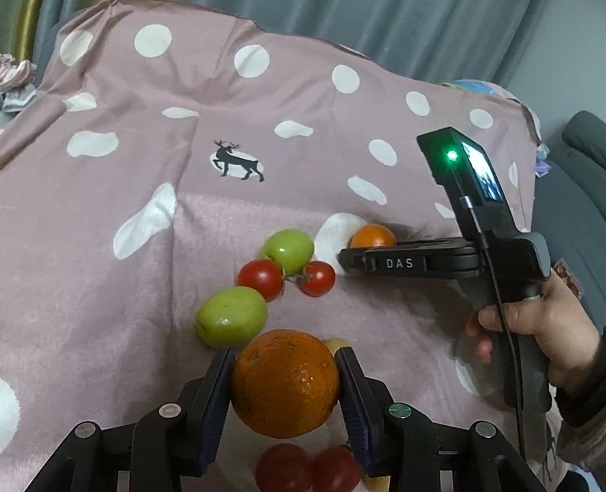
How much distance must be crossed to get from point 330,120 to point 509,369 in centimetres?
52.8

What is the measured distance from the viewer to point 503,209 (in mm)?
170

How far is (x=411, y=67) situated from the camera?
3.234ft

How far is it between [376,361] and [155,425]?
0.18 m

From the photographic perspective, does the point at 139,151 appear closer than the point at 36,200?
No

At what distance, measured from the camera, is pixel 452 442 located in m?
0.06

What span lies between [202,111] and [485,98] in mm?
730

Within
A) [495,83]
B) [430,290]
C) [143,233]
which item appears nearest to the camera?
[143,233]

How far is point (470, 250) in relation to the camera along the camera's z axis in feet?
0.52

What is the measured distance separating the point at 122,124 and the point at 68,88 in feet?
0.58

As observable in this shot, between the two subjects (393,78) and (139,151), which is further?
(393,78)

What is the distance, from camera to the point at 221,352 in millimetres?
104

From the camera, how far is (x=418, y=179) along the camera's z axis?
59.1 centimetres

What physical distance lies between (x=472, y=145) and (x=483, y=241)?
85 mm

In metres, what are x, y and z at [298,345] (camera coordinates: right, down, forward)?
(-0.001, 0.035, 0.099)

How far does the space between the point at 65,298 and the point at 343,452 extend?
0.19 meters

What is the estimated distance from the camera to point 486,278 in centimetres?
16.0

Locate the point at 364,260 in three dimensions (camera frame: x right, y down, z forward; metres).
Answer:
(0.045, 0.010, 0.214)

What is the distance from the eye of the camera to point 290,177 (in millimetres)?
373

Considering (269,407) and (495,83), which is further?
(495,83)

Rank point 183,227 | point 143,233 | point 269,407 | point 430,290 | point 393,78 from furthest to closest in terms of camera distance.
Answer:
point 393,78, point 430,290, point 183,227, point 143,233, point 269,407

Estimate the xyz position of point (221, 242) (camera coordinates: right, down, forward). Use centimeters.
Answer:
(-6.4, -0.4, 22.9)

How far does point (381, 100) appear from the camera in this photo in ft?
1.97
